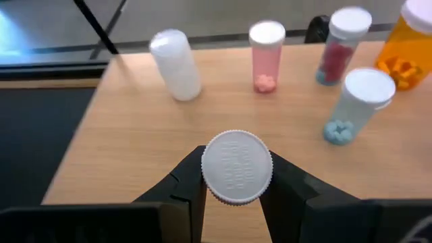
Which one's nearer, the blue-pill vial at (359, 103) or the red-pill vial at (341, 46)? The blue-pill vial is nearer.
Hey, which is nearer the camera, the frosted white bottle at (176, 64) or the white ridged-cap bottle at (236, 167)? Closer: the white ridged-cap bottle
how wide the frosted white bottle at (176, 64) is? Approximately 3.2 cm.
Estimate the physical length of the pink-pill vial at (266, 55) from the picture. 6.5 cm end to end.
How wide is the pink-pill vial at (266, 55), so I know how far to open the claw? It measures about 2.2 cm.
